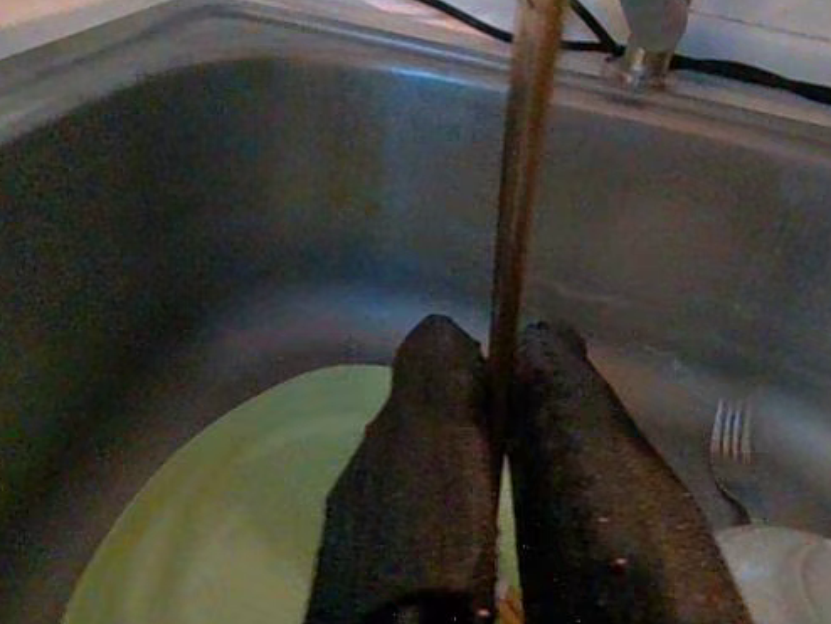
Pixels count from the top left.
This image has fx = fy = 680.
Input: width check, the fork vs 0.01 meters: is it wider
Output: Yes
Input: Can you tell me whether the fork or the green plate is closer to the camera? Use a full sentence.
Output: Between the fork and the green plate, the lens is nearest to the green plate.
